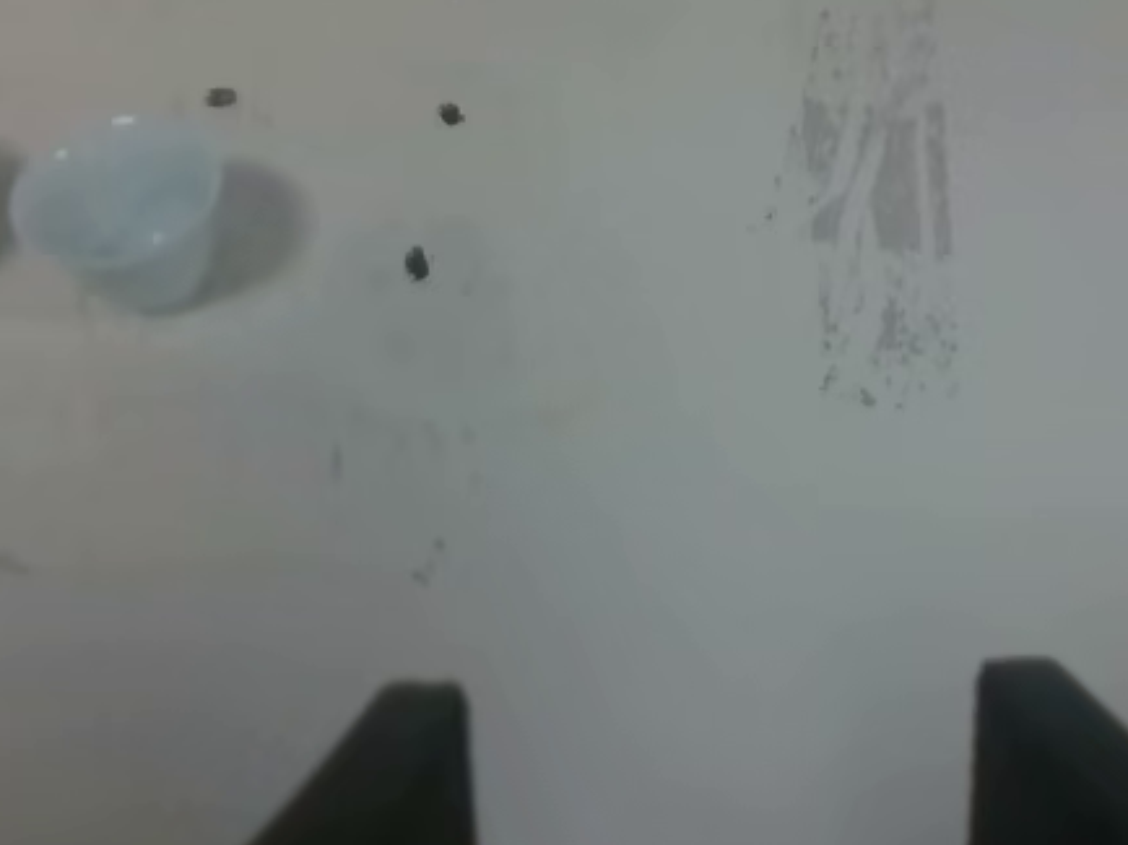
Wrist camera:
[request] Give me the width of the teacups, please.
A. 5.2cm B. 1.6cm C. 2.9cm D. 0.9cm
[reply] A. 5.2cm
